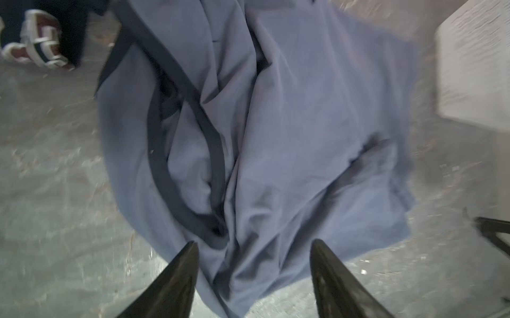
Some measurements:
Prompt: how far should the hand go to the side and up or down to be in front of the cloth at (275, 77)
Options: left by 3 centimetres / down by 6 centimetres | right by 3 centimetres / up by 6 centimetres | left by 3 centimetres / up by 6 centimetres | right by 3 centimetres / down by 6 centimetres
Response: right by 3 centimetres / up by 6 centimetres

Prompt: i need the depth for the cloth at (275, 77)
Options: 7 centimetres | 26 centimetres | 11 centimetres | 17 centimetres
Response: 26 centimetres

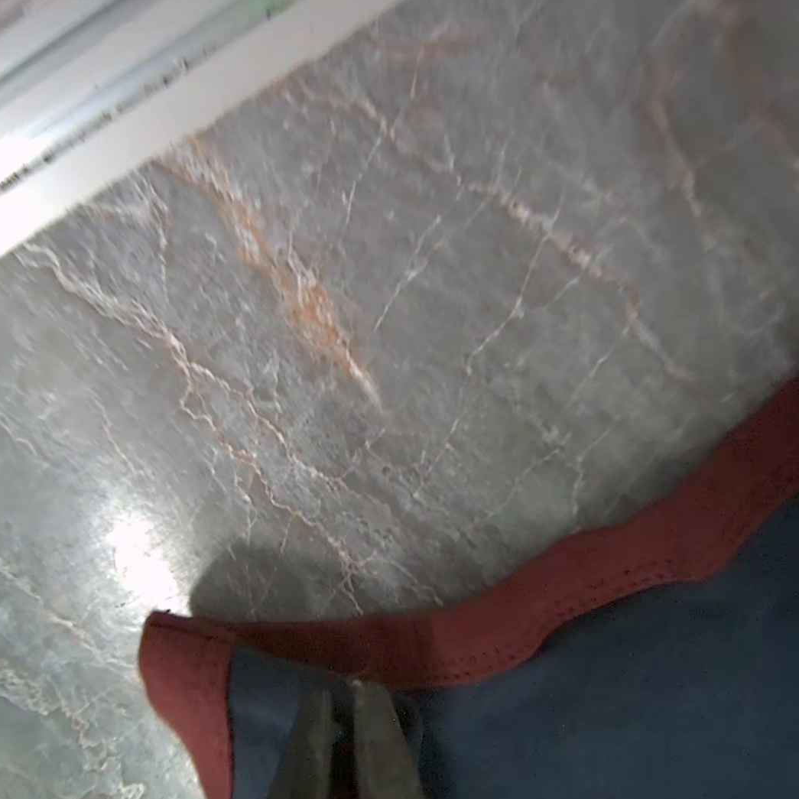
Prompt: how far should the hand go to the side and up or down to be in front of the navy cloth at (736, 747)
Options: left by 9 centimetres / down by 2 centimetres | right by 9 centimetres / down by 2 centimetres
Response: right by 9 centimetres / down by 2 centimetres

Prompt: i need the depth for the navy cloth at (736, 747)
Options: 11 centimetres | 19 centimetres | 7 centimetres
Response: 11 centimetres

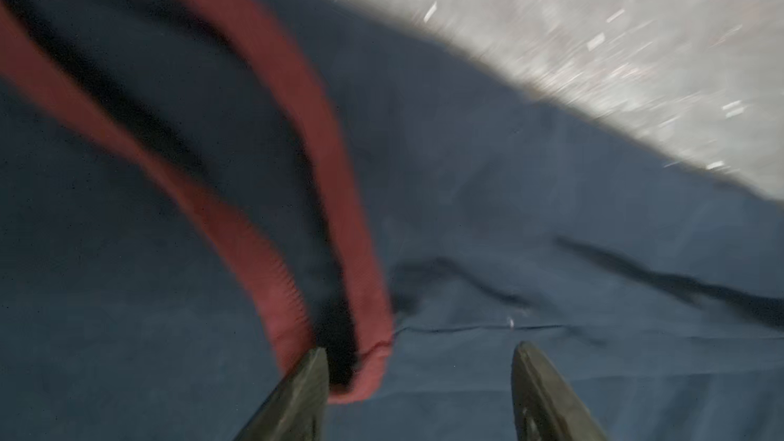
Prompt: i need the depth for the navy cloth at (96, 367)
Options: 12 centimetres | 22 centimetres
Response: 12 centimetres

